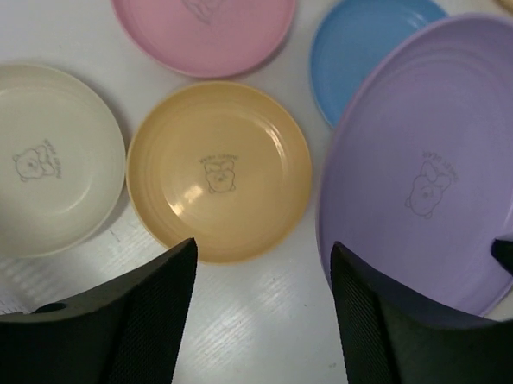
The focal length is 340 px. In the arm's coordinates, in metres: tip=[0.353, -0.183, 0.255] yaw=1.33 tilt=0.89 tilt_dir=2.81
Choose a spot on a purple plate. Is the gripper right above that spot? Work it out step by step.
Purple plate: at (438, 166)
Spot straight below the gripper: (247, 222)
Gap right in the picture ~ 0.113 m
Gap up in the picture ~ 0.043 m
Picture right, in the arm's axes = (cos(yaw), sin(yaw)) = (cos(1.33), sin(1.33)) = (0.238, 0.971)
Picture up, in the arm's axes = (-sin(yaw), cos(yaw)) = (-0.971, 0.238)
Move = gap right * picture right + gap up * picture up = 0.113 * (0.238, 0.971) + 0.043 * (-0.971, 0.238) = (-0.015, 0.120) m
Target = tip + move = (0.353, -0.183) + (-0.015, 0.120) = (0.338, -0.063) m
Distance to move = sqrt((-0.015)**2 + 0.120**2) = 0.121 m
Lined up (within 0.02 m)? 0.121 >= 0.02, so no
